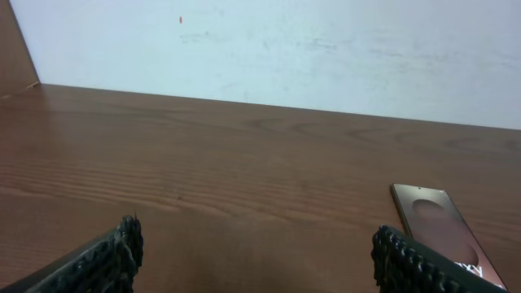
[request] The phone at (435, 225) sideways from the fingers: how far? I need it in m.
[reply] 0.213 m right.
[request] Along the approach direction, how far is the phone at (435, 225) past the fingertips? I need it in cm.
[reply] About 17.7 cm.
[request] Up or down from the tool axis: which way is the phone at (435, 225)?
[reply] Down.
